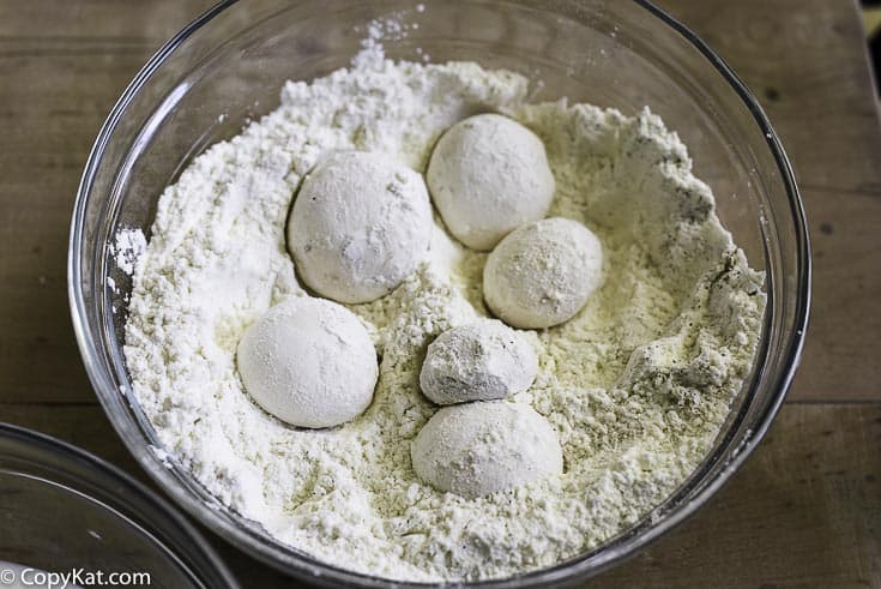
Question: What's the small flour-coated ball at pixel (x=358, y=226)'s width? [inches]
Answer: 1.6 inches, roughly.

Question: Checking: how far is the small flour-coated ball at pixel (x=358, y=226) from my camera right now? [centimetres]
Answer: Roughly 39.2 centimetres.

